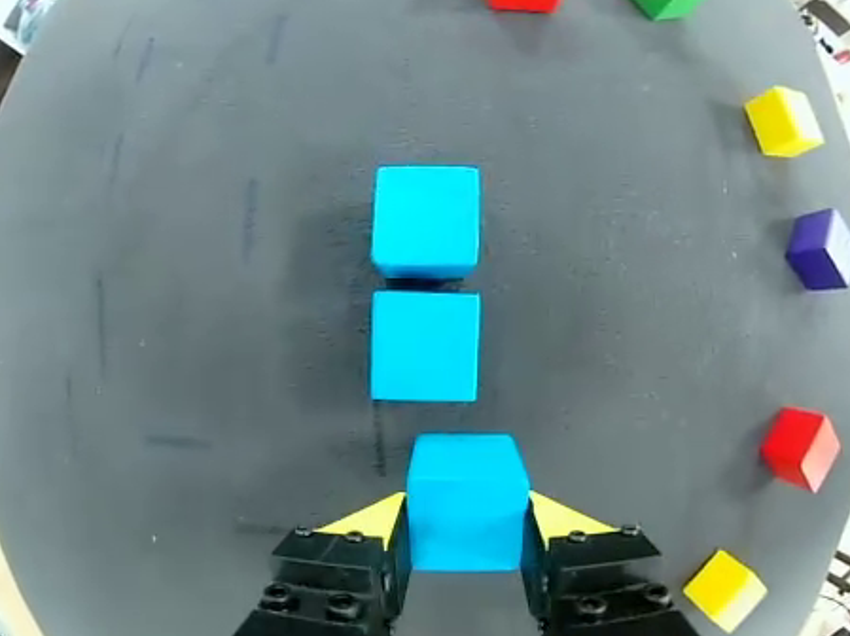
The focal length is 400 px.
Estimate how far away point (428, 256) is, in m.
0.11
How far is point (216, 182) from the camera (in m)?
0.13
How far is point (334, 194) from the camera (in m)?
0.13
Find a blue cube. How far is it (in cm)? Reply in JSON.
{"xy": [466, 502], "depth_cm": 9.5}
